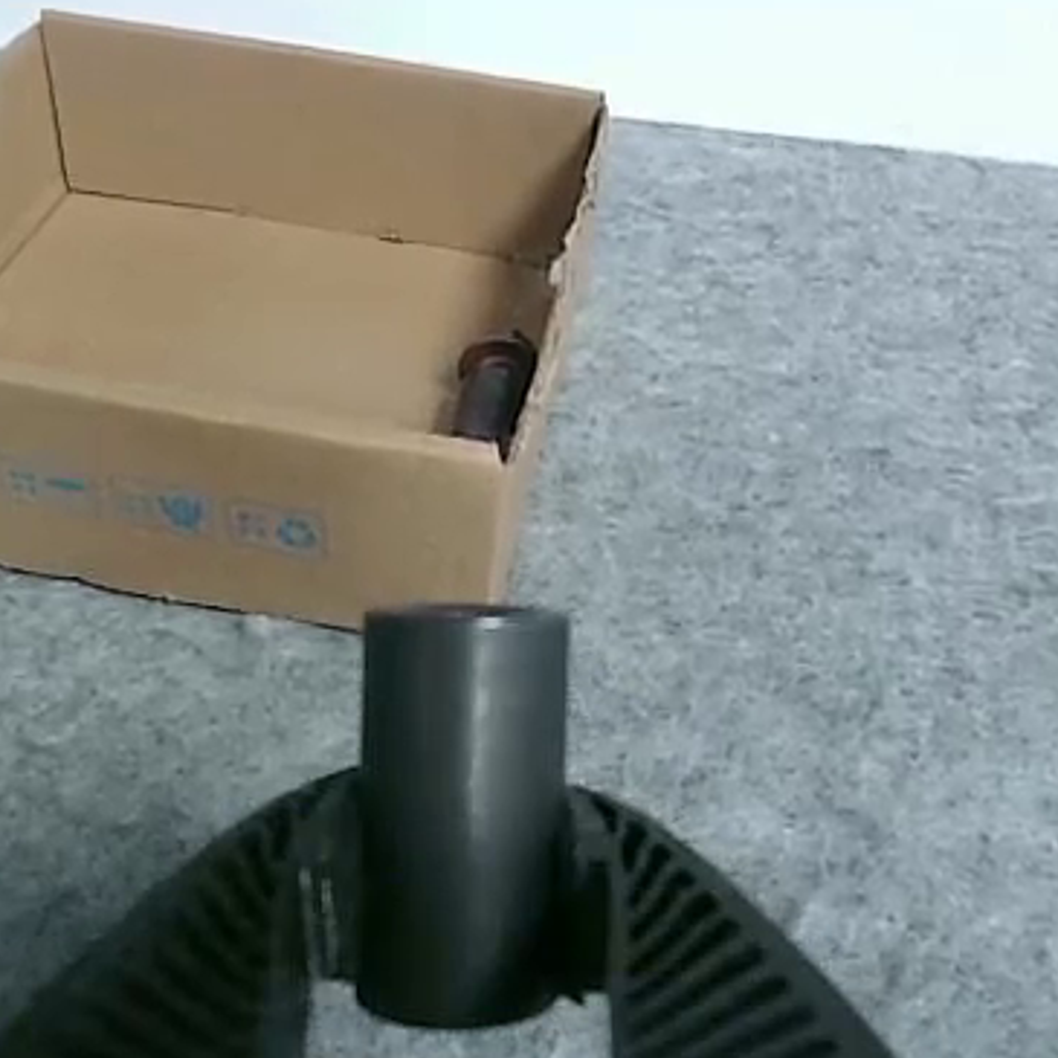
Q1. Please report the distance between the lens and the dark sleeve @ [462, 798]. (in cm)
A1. 11.5 cm

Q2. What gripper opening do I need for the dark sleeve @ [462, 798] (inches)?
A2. 0.8 in

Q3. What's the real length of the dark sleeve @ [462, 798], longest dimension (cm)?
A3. 3.7 cm

